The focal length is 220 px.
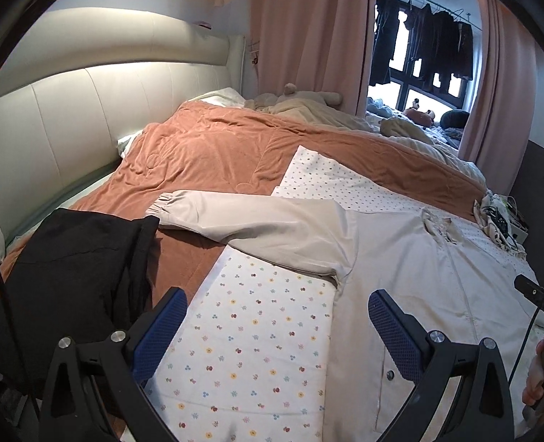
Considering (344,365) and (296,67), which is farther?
(296,67)

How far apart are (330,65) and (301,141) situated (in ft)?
2.982

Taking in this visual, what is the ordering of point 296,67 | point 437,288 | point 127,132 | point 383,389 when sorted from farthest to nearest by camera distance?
point 296,67
point 127,132
point 437,288
point 383,389

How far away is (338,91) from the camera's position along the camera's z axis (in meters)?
1.247

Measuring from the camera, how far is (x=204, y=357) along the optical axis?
8.49 inches

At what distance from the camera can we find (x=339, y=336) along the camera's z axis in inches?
9.90

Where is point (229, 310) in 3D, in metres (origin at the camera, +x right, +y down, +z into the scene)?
(-0.058, 0.121, 0.277)

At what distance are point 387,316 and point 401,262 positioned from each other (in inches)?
14.61

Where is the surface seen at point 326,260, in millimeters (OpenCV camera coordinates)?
(98, 71, 383)

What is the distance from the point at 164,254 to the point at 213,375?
21.9 centimetres

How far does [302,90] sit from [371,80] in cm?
66.5

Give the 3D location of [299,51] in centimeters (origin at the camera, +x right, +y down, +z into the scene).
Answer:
(17.9, -115.8, 115.4)

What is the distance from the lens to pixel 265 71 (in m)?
1.269

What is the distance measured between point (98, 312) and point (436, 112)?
2.738 metres

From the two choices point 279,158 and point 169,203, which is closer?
point 169,203

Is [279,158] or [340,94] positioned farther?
[340,94]

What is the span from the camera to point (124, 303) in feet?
0.592

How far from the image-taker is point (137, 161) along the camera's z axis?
553mm

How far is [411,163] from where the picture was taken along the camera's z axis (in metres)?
0.700

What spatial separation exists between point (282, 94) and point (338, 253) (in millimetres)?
1314

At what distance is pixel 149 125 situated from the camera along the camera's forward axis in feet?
2.057

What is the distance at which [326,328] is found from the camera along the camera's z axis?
0.272 metres

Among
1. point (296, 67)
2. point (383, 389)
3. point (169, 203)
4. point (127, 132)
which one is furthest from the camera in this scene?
point (296, 67)
